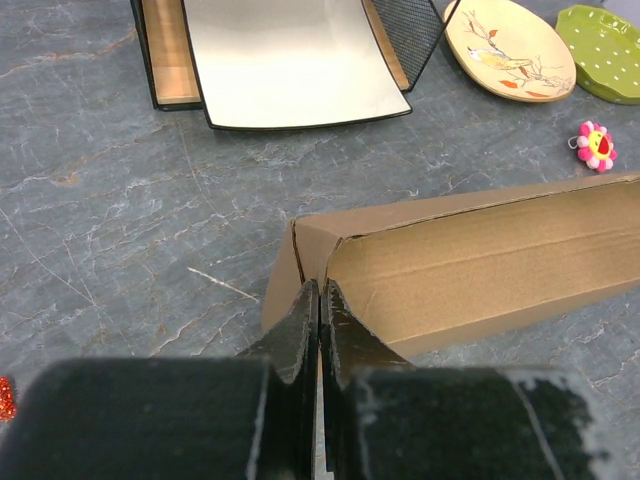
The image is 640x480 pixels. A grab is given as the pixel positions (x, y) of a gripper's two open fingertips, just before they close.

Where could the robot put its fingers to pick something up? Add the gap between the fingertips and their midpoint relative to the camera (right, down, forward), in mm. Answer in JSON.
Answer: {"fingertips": [[572, 164], [617, 153]], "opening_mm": 86, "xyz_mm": [350, -107, 503]}

